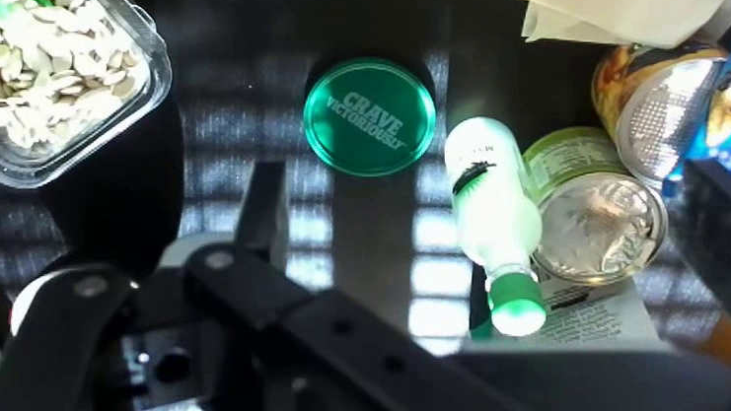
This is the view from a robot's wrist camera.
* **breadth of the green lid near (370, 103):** 8.7 cm
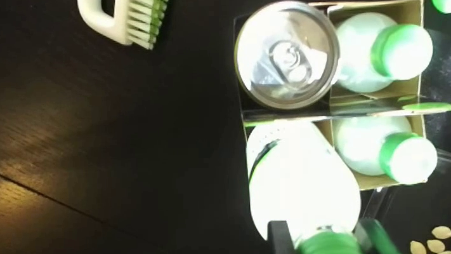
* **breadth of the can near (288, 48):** 5.5 cm
